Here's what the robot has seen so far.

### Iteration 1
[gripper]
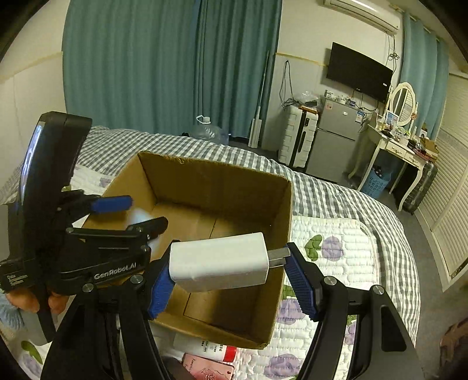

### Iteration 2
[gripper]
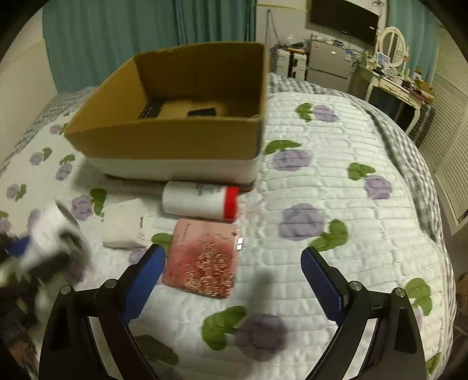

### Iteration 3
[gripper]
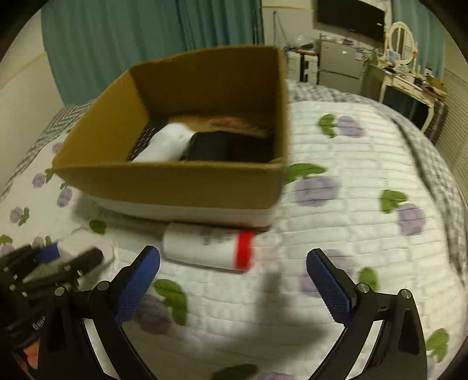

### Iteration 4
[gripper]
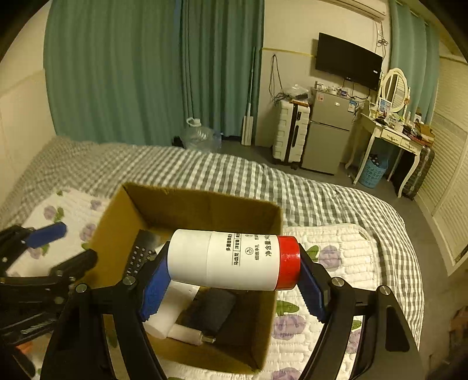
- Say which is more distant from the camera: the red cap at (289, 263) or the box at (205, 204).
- The box.
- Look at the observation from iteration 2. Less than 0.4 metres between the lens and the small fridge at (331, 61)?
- No.
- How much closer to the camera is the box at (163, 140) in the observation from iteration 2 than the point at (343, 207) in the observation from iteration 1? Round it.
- 0.2 metres.
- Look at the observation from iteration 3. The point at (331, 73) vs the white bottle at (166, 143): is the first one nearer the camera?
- No.
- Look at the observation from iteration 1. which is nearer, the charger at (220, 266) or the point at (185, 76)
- The charger at (220, 266).
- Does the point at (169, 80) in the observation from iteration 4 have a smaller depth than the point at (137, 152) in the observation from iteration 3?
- No.
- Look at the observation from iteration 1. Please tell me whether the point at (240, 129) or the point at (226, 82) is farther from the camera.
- The point at (240, 129).
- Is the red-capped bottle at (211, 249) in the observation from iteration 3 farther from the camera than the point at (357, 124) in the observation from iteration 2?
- No.
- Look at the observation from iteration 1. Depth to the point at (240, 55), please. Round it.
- 1.5 metres.
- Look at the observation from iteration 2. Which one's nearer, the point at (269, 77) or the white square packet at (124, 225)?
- The white square packet at (124, 225).
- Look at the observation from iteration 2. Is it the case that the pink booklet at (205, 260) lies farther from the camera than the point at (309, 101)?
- No.
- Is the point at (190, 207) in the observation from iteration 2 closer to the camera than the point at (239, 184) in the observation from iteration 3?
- No.
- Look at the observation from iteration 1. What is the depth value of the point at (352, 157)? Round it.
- 1.7 metres.
